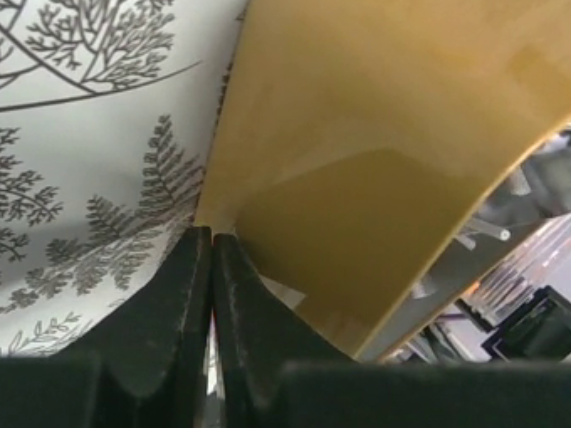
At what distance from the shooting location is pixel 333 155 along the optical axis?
112mm

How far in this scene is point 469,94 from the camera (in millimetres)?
94

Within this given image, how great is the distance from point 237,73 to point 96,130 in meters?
0.029

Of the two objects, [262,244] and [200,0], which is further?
[262,244]

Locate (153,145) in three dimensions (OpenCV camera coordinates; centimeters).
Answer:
(-2.5, -1.3, 12.5)

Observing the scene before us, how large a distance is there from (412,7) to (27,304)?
0.317ft

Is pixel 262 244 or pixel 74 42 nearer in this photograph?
pixel 74 42

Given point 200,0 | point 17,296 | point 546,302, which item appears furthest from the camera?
point 546,302

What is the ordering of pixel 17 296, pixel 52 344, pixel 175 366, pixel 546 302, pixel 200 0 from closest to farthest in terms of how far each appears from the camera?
pixel 175 366, pixel 200 0, pixel 17 296, pixel 52 344, pixel 546 302

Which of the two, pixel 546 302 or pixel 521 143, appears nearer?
pixel 521 143

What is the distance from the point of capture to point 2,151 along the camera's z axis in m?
0.096

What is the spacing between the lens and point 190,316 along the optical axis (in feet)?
0.314

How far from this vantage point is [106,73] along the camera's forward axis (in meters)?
0.099

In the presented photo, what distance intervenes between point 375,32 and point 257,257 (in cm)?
6.3

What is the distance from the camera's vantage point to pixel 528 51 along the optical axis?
0.338ft

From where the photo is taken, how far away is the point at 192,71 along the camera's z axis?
115 millimetres

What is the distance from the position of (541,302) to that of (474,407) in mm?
613

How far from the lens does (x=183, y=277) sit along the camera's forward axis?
0.111 metres

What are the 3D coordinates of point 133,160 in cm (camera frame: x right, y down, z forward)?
(-2.9, -1.0, 12.4)

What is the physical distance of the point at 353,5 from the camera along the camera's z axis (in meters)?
0.101

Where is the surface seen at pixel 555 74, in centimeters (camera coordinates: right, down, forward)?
(4.0, -2.1, 10.1)

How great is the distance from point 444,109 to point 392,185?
0.016m
